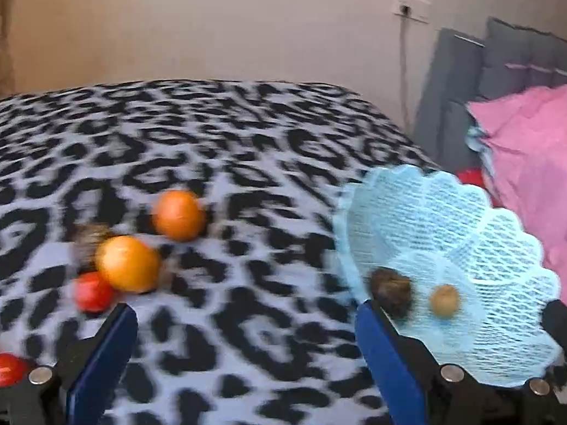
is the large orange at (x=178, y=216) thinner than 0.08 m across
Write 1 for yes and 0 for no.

1

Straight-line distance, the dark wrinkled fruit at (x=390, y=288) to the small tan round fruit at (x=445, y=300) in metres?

0.052 m

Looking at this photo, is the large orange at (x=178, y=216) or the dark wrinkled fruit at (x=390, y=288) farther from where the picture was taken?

the large orange

